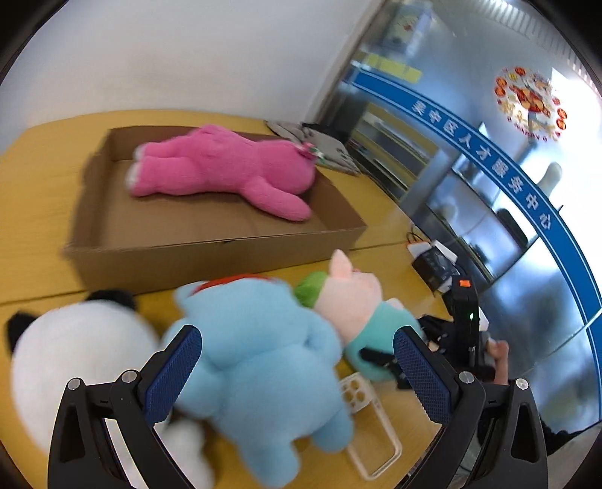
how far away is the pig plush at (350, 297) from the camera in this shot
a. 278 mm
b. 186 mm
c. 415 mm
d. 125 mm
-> a
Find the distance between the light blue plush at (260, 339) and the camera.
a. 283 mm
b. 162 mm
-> b
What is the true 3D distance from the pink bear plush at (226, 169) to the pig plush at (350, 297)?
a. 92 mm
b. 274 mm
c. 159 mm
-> b
